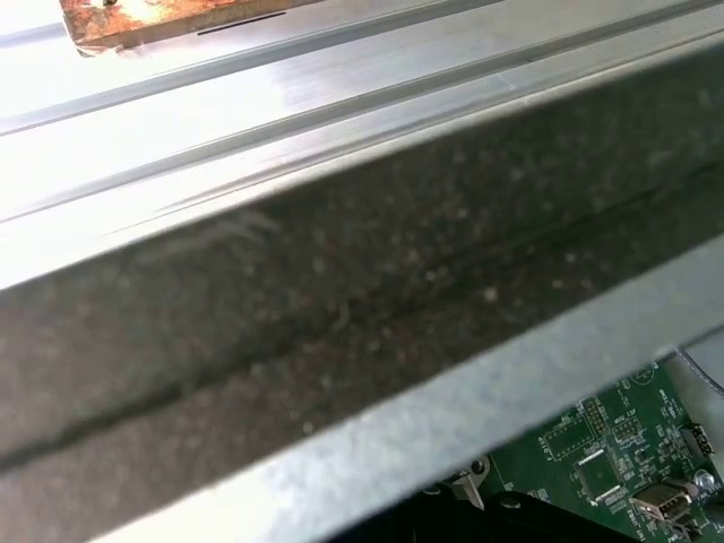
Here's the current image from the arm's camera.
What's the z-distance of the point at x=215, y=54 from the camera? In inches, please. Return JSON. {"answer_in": 8.4}
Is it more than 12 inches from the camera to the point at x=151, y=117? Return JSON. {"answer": false}
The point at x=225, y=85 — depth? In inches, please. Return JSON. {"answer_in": 8.3}
